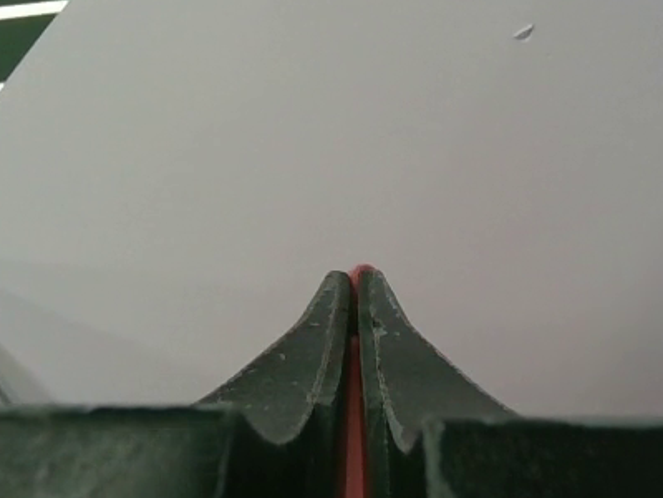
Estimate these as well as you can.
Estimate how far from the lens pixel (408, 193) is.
approx. 0.448 metres
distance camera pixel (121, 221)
approx. 0.616 metres
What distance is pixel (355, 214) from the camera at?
approx. 0.478 metres
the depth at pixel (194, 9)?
approx. 0.467 metres
